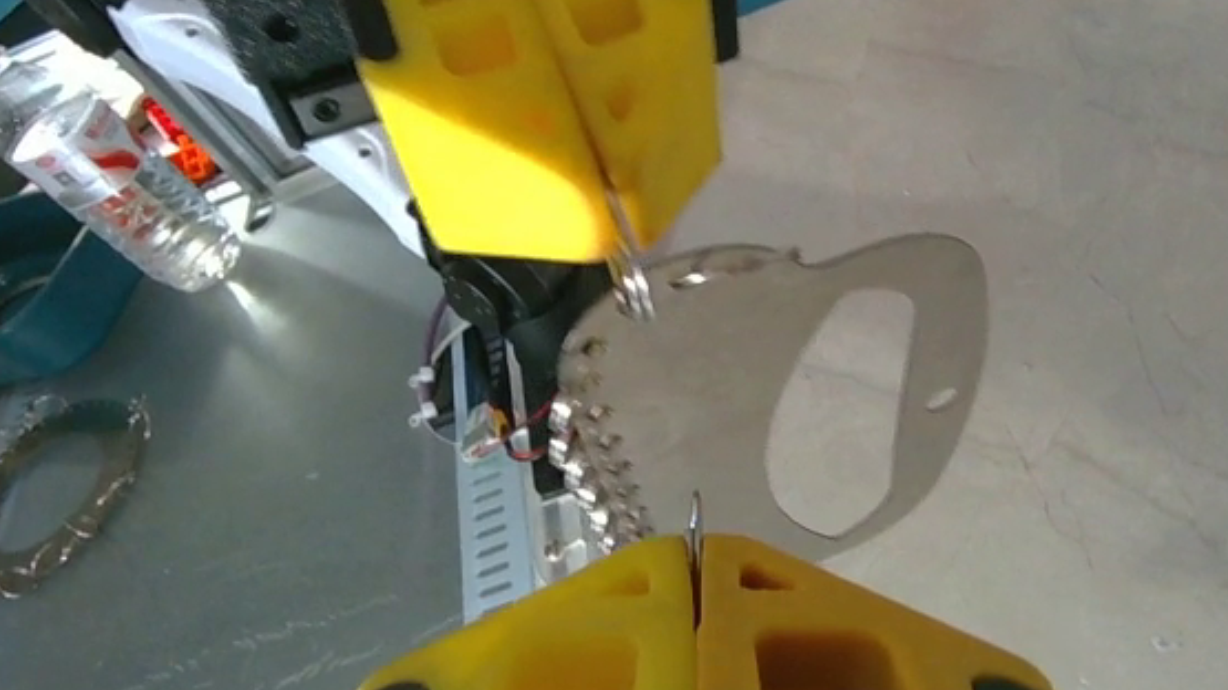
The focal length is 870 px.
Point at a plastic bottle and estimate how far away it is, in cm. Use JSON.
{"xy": [60, 136], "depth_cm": 57.1}
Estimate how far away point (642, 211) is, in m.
0.11
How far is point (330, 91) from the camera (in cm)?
17.5
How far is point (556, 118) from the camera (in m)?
0.11
